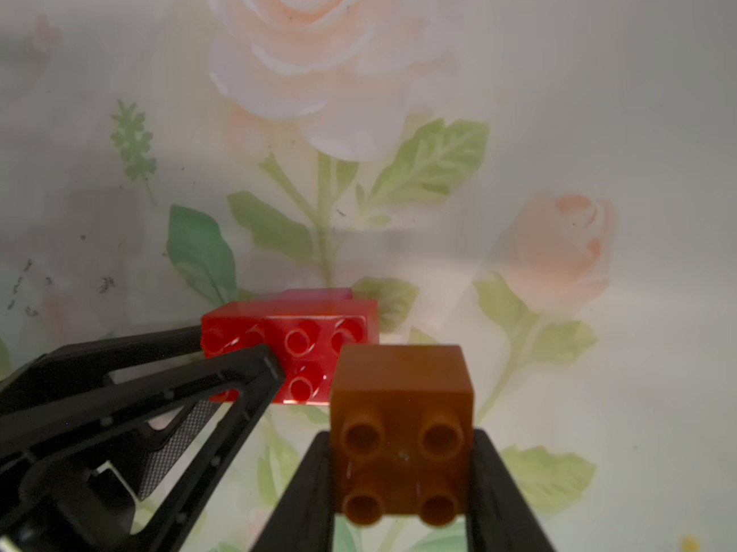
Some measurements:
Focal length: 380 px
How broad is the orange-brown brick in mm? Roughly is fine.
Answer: 31 millimetres
